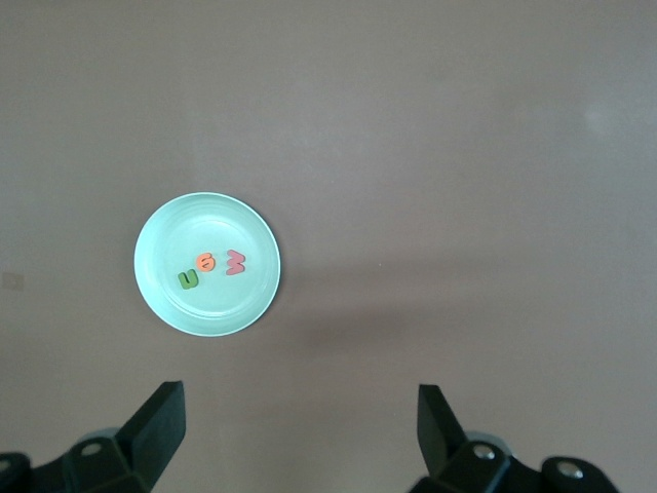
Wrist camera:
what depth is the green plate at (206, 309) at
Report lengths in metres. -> 0.564 m.
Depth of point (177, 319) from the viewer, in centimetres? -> 55.4 cm.
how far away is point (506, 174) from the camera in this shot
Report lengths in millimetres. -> 546 mm.
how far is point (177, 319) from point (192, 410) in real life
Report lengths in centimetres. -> 14.4 cm.
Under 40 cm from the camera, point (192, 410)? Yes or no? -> No.
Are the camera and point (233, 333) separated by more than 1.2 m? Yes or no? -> No.
